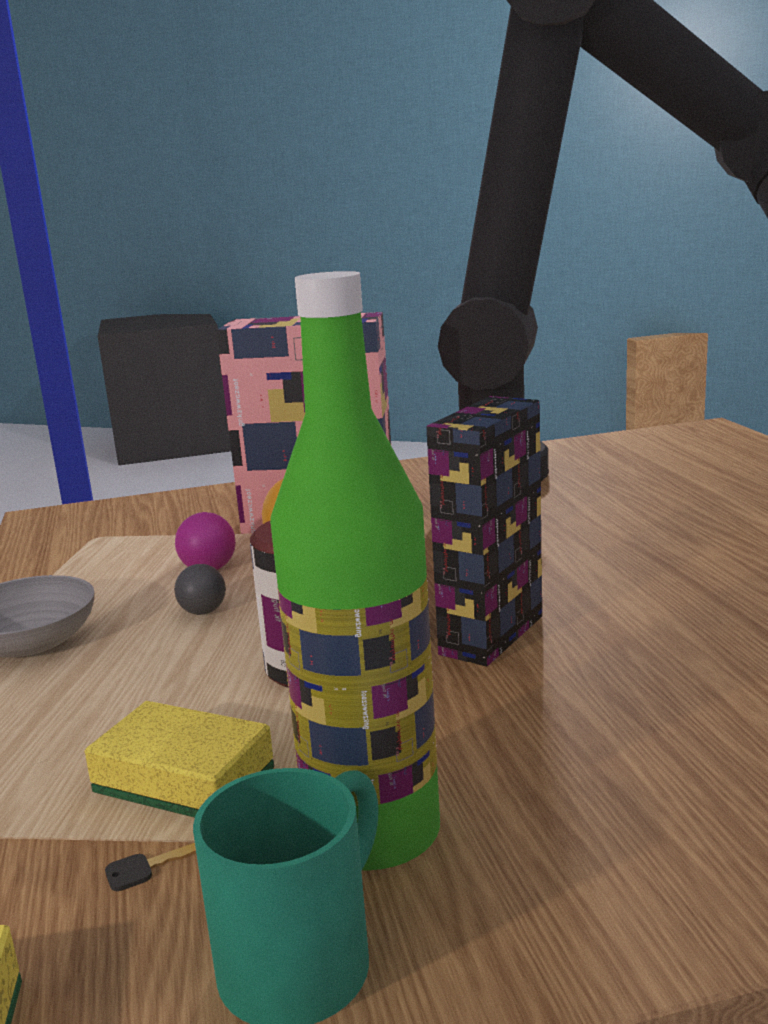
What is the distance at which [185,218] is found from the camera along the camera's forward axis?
157.94 inches

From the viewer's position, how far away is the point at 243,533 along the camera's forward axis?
1.017 metres

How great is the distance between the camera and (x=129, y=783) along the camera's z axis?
58.0 centimetres

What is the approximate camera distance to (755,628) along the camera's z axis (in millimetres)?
747

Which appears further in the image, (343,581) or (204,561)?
(204,561)

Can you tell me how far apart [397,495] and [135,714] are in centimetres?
26.2

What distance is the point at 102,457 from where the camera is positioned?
13.236ft

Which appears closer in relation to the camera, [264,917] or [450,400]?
[264,917]

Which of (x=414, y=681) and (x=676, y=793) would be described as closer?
(x=414, y=681)

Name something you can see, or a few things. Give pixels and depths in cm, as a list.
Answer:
- mug [292, 908]: 40.5 cm
- bottle [355, 584]: 46.2 cm

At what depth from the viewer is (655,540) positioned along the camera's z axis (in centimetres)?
92.8

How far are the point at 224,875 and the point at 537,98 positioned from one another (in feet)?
2.696

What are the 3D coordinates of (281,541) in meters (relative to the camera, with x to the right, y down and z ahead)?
(-0.049, 0.014, 0.472)

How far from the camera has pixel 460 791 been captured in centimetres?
57.7

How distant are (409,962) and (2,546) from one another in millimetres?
726

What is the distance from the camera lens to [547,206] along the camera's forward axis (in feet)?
3.377

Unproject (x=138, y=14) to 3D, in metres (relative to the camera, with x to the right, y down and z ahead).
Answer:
(-0.946, -1.917, 3.798)

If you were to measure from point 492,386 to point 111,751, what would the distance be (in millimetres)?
617
